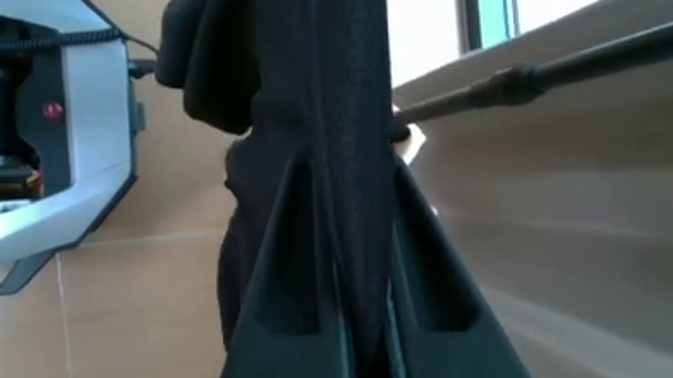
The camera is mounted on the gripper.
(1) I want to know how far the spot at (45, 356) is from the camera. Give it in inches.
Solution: 44.5 in
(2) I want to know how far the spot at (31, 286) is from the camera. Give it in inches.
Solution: 43.8 in
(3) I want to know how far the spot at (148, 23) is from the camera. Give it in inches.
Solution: 42.6 in
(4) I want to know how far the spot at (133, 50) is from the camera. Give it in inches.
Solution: 35.4 in
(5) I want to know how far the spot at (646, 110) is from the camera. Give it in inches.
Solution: 24.4 in
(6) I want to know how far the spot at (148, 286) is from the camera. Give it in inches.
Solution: 46.1 in
